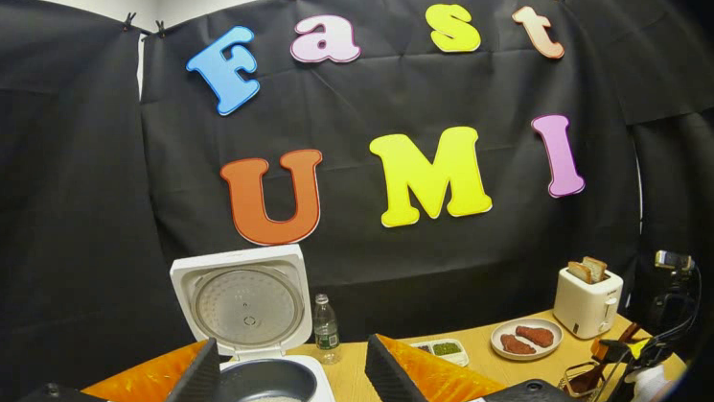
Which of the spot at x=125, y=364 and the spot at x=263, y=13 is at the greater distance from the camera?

the spot at x=263, y=13

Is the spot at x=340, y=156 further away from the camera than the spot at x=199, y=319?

yes

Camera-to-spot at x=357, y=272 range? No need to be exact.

about 33 inches

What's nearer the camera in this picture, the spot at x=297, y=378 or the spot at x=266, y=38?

the spot at x=297, y=378

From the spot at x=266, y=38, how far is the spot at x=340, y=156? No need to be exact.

about 21 inches

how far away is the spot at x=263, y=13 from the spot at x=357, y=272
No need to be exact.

about 41 inches

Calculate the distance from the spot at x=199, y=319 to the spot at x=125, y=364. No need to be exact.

about 19 inches

